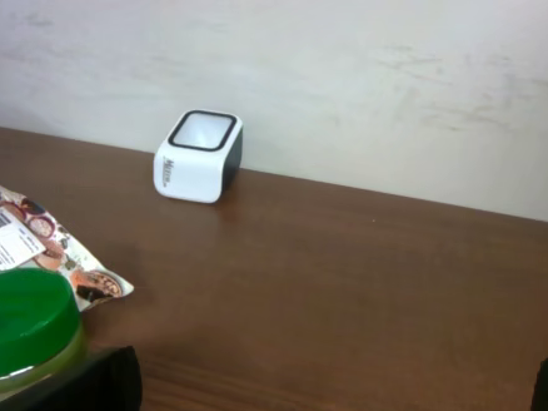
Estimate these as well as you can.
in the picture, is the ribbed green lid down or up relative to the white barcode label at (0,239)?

down

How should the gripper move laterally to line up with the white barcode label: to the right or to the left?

left

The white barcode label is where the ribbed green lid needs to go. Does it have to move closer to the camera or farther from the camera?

farther

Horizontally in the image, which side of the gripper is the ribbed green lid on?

left

